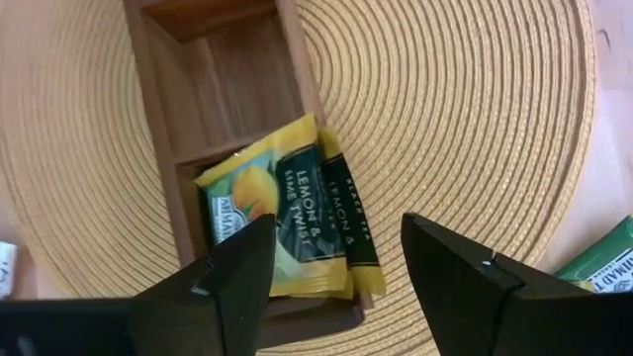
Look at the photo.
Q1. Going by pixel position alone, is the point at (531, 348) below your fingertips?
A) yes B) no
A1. A)

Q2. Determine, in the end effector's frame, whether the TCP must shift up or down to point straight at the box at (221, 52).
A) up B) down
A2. A)

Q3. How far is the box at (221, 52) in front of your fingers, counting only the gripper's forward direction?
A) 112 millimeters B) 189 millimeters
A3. A)

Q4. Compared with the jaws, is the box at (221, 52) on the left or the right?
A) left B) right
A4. A)

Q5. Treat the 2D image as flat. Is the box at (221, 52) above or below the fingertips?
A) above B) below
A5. A)

